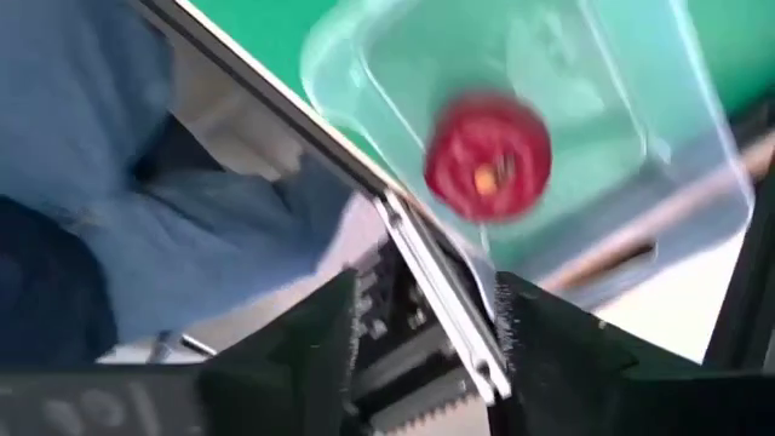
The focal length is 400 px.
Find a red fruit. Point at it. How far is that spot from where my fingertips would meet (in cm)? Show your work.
Where the fingertips would meet: at (431, 287), depth ≈ 10.9 cm
Red fruit: at (487, 158), depth ≈ 17.5 cm
Forward = object depth - fingertip depth = 17.5 - 10.9 = 6.6 cm
Right of the fingertips ≈ 3.1 cm
Down from the fingertips ≈ -4.6 cm
Distance = √(forward² + right² + down²) = √(6.6² + 3.1² + (-4.6)²) = 8.6 cm
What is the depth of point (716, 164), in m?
0.23
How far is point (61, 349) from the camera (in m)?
0.46
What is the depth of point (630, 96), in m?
0.23
